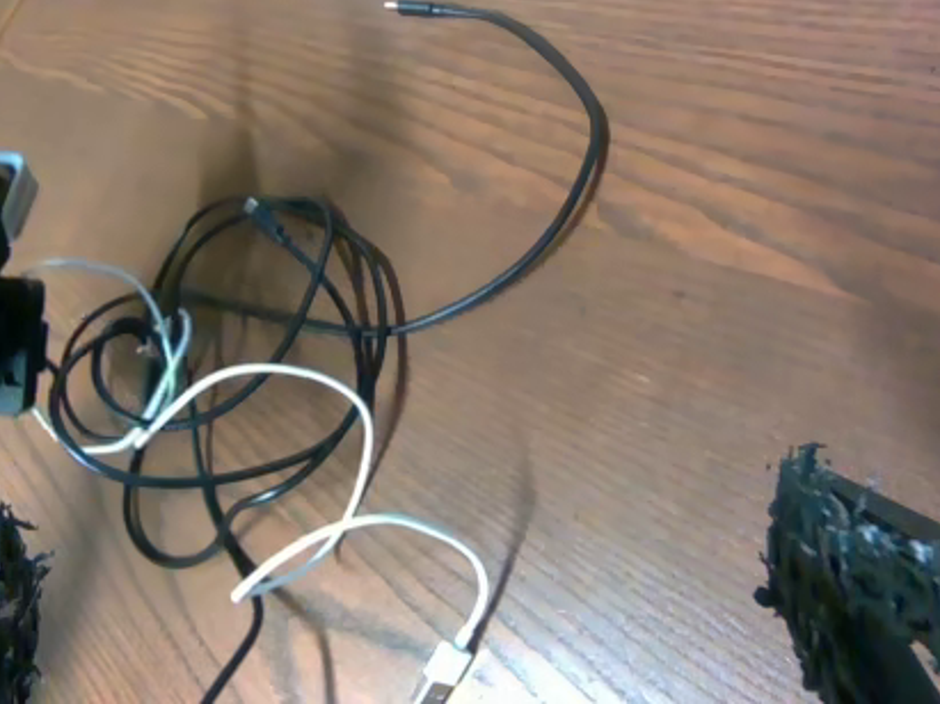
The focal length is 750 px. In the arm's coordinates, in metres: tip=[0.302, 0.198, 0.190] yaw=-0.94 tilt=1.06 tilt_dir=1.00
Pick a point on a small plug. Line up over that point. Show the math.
Small plug: pixel (449, 661)
Spot straight below the gripper: (697, 653)
Gap right in the image ≈ -0.092 m
Gap up in the image ≈ 0.000 m
Image right, in the arm's axes = (cos(yaw), sin(yaw)) = (cos(-0.94), sin(-0.94)) = (0.590, -0.808)
Image up, in the arm's axes = (-sin(yaw), cos(yaw)) = (0.808, 0.590)
Move = gap right × image right + gap up × image up = -0.092 × (0.590, -0.808) + 0.000 × (0.808, 0.590) = (-0.054, 0.074) m
Target = tip + move = (0.302, 0.198) + (-0.054, 0.074) = (0.248, 0.272) m
Length of the move = √((-0.054)² + 0.074²) = 0.092 m
Lined up already (within 0.02 m)? 0.092 ≥ 0.02, so no
